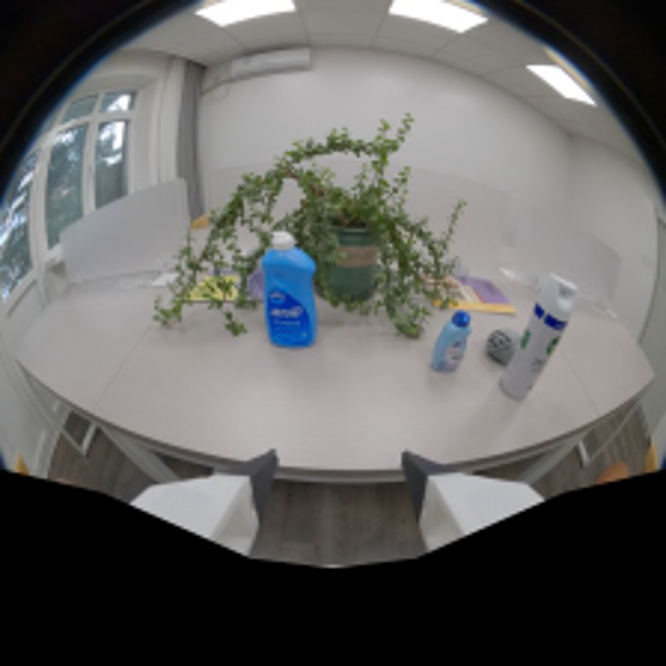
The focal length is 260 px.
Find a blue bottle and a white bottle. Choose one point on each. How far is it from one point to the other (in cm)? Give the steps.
Blue bottle: pixel (289, 307), depth ≈ 39.9 cm
White bottle: pixel (548, 319), depth ≈ 26.4 cm
Difference across the image ≈ 36.5 cm
Depth difference = 39.9 − 26.4 = 13.5 cm
Distance = √(difference across the image² + depth difference²) = √(36.5² + 13.5²) = 38.9 cm
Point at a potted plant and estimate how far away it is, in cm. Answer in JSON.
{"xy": [370, 254], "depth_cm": 51.1}
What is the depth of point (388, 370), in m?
0.412
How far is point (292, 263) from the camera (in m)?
0.358
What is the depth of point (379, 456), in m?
0.290
